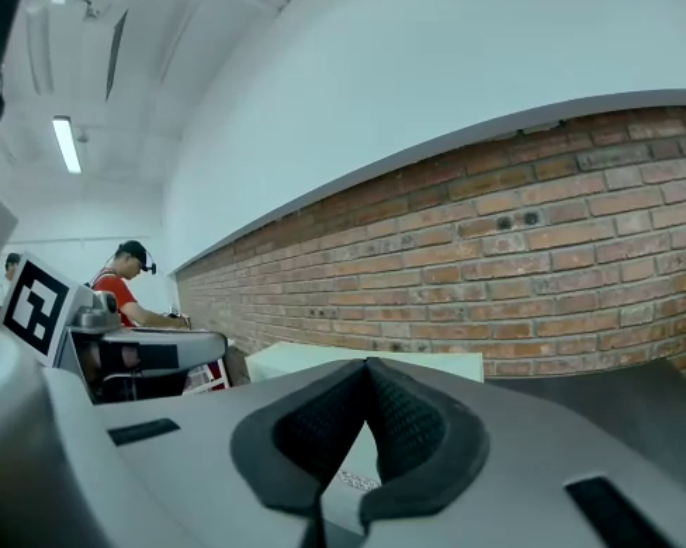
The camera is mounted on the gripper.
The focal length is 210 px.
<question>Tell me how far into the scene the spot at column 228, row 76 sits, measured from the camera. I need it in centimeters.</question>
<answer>117.1 centimeters.</answer>
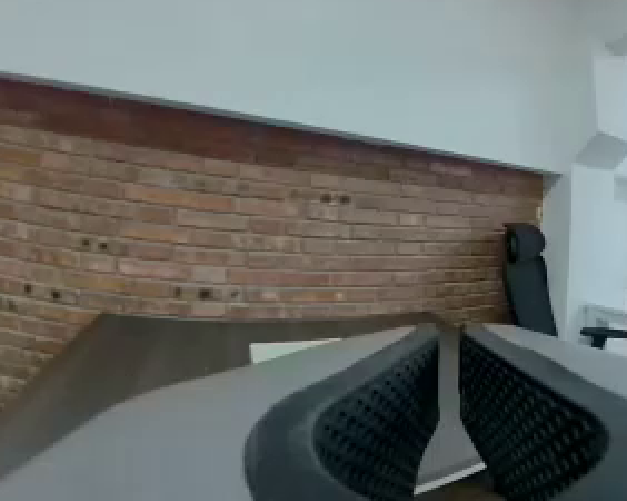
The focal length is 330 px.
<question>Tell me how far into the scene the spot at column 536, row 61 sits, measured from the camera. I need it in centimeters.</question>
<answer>118.8 centimeters.</answer>
